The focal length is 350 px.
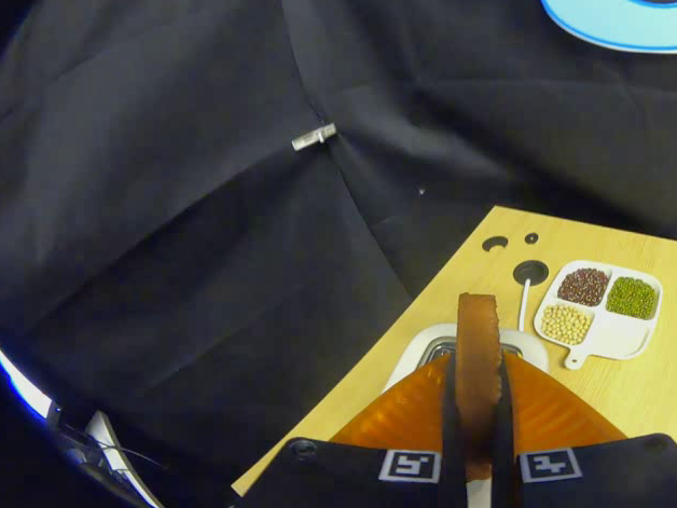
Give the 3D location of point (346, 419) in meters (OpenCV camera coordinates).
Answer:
(-0.011, 0.257, 0.445)

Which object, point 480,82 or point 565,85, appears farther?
point 480,82

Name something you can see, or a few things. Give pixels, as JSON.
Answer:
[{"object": "toaster", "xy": [431, 352]}]

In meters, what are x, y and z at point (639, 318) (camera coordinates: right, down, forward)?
(0.363, 0.109, 0.319)

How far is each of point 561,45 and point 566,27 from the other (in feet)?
0.119

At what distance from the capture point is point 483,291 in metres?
0.499

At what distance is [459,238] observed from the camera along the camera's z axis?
843mm

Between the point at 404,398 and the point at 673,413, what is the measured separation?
1.223ft

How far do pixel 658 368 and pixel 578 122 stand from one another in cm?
43.4

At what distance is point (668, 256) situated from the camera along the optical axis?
358mm

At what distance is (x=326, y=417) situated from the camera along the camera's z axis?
461 millimetres

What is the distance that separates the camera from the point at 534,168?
0.551 meters

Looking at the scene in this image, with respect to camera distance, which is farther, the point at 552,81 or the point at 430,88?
the point at 430,88

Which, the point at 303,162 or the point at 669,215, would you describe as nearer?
the point at 669,215

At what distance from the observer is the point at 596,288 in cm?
38.3

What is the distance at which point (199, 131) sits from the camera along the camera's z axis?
635mm

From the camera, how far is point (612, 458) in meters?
0.050

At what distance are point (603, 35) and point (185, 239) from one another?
815mm
